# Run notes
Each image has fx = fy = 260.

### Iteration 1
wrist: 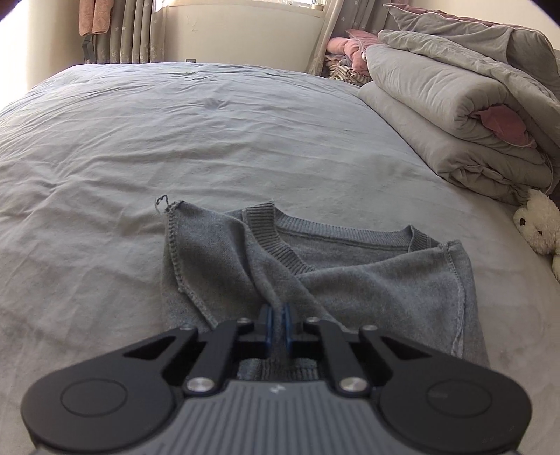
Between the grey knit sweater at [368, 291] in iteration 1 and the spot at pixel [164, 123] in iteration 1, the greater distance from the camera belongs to the spot at pixel [164, 123] in iteration 1.

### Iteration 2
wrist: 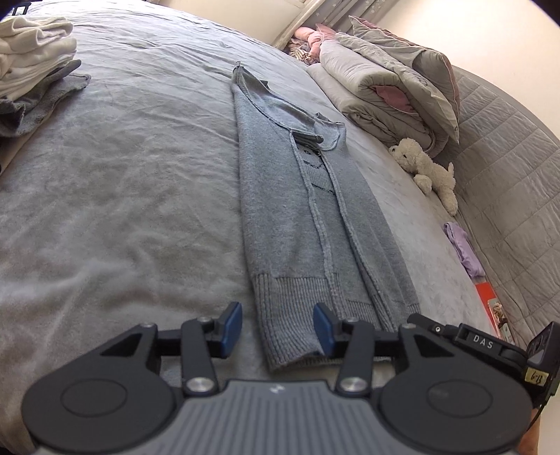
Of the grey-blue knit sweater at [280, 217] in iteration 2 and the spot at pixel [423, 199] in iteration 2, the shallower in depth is the grey-blue knit sweater at [280, 217] in iteration 2.
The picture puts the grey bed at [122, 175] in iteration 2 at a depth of 0.18 metres.
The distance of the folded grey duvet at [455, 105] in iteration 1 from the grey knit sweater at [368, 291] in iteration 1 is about 0.43 metres.
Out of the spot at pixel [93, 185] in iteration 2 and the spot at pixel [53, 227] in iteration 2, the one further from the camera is the spot at pixel [93, 185] in iteration 2.
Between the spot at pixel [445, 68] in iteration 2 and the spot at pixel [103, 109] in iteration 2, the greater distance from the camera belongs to the spot at pixel [445, 68] in iteration 2.
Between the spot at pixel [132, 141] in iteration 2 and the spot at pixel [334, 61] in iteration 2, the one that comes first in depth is the spot at pixel [132, 141] in iteration 2.
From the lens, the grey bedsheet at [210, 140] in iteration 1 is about 0.35 metres away.
